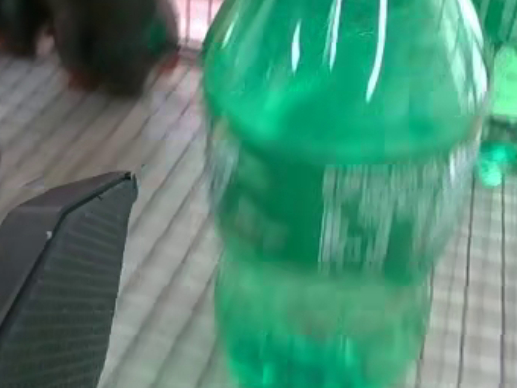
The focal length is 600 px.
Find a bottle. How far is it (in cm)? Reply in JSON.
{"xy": [345, 69], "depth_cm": 11.1}
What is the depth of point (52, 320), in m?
0.068
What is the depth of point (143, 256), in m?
0.227
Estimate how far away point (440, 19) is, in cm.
11.5
